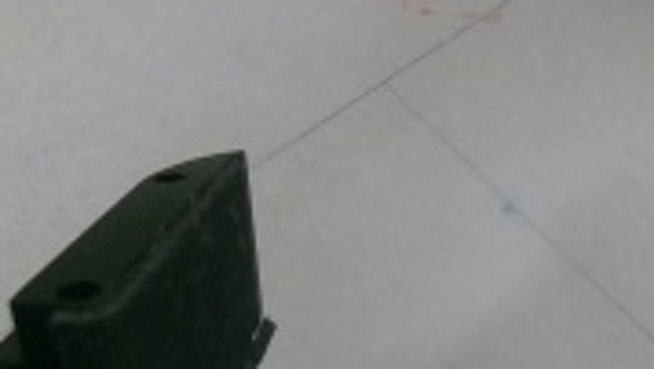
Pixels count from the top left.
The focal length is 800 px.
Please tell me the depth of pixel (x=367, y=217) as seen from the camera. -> 16.6 cm
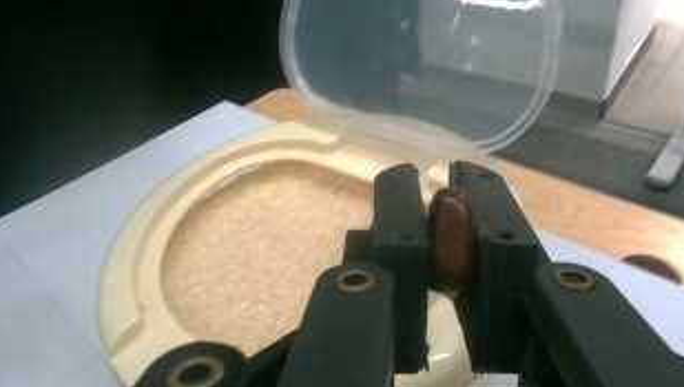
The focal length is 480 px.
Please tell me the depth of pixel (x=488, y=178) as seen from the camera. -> 10.7 cm
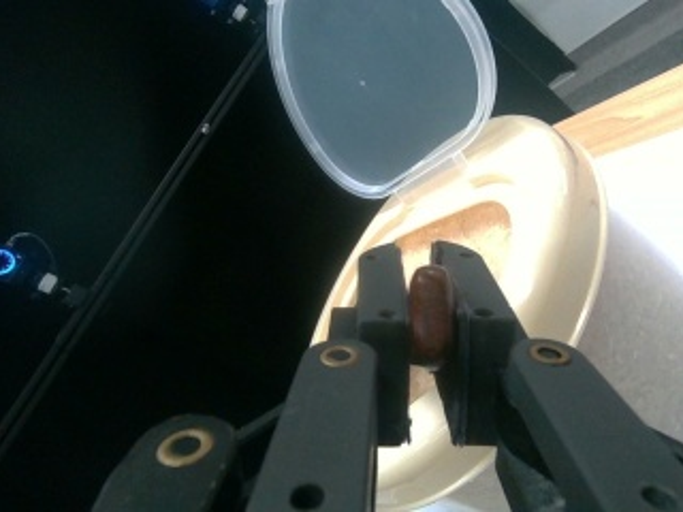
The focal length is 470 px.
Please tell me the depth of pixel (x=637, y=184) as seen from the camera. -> 33.5 cm
